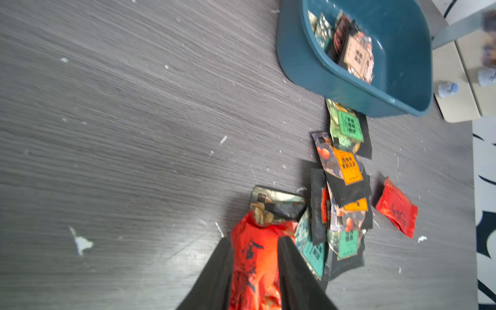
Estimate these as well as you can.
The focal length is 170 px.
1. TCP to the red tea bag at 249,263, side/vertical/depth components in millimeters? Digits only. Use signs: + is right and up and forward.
-1, -47, 21
